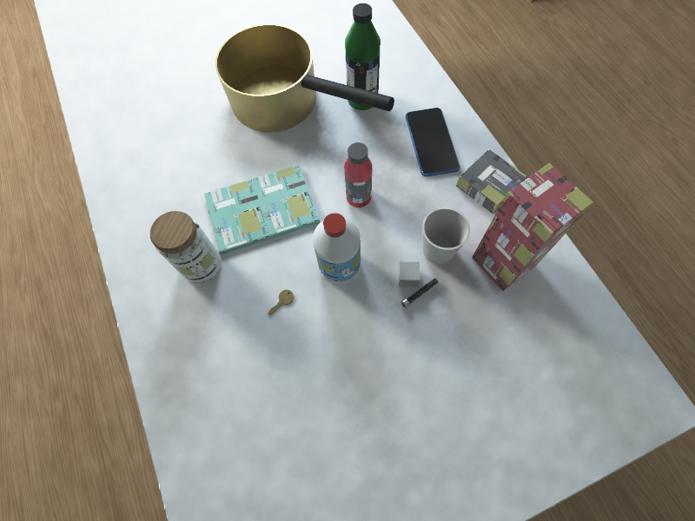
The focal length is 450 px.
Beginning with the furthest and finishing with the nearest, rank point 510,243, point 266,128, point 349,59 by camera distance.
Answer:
point 266,128
point 349,59
point 510,243

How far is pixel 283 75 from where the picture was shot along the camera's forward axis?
34.82 inches

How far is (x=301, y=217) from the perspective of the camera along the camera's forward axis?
0.749 m

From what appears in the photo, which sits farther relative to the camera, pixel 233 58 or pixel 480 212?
pixel 233 58

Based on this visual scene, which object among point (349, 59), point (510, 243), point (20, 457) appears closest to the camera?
point (510, 243)

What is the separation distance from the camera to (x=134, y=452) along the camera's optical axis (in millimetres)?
1204

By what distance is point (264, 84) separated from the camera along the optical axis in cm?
87.7

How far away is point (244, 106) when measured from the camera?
2.563ft

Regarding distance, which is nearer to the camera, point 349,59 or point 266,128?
point 349,59

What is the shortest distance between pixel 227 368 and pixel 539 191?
49.3cm

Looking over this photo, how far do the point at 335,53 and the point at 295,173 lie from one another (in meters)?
0.303

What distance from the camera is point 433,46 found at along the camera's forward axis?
69.13 inches

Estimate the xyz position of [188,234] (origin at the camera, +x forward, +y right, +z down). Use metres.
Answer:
(0.612, -0.217, -0.035)

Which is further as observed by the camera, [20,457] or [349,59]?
[20,457]

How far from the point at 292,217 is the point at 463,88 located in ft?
3.938

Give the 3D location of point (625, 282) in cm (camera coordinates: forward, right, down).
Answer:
(134.7, 83.4, 6.7)

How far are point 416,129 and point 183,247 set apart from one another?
1.512 feet

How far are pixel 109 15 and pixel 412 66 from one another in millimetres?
669

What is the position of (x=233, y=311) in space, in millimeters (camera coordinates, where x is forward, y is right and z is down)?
(699, -178, 79)

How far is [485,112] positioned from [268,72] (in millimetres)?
994

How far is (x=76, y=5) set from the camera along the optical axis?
99.3cm

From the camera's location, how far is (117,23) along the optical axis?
3.167 ft

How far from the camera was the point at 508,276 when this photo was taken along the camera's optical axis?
655 mm
